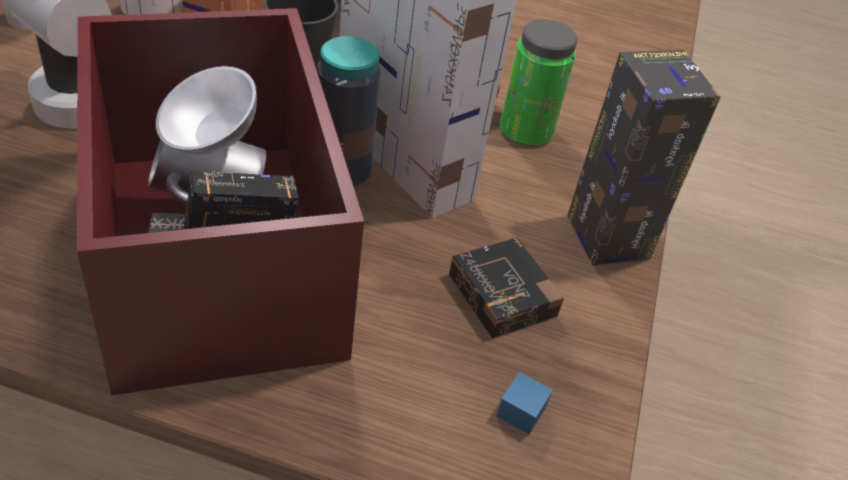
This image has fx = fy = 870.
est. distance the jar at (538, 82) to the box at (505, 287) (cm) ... 25.7
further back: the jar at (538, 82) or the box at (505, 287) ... jar
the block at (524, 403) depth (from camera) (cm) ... 71.7
